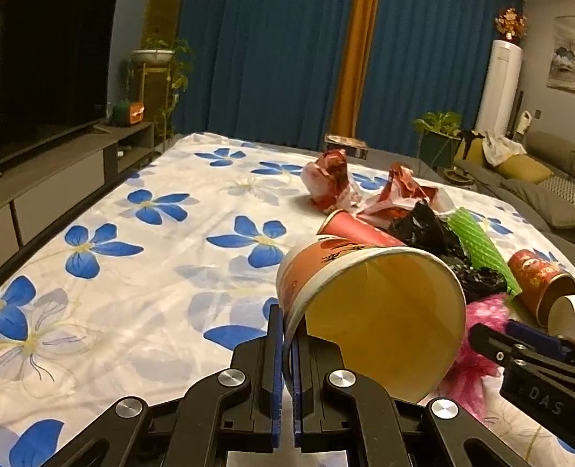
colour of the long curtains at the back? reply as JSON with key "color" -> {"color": "blue"}
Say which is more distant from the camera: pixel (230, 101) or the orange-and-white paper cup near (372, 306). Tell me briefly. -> It would be pixel (230, 101).
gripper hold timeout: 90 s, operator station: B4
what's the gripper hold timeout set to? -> 90 s
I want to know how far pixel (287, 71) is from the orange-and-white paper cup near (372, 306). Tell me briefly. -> About 3.29 m, straight-line.
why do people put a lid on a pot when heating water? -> It traps heat and steam so the water boils faster.
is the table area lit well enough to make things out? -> Yes, the table is bright enough to see the objects on it clearly.
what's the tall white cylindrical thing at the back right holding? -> a bunch of flowers
